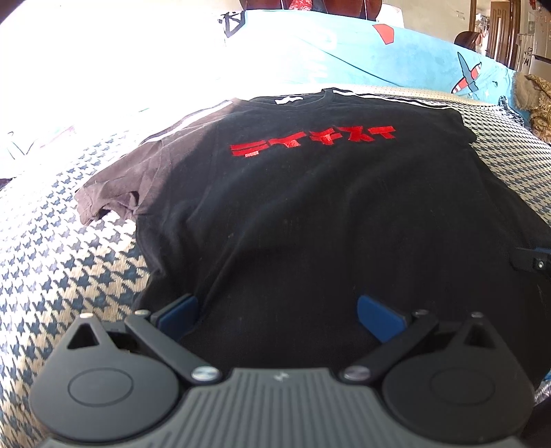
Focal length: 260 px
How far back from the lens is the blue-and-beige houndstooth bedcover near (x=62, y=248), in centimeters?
18.5 centimeters
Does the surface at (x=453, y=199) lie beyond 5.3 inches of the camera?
yes
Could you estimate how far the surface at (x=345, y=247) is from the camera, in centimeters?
17.4 centimeters
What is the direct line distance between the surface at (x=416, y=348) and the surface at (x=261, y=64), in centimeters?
48.0 centimeters
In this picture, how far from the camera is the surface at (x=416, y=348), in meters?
0.075 meters
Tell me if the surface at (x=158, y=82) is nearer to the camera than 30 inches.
yes
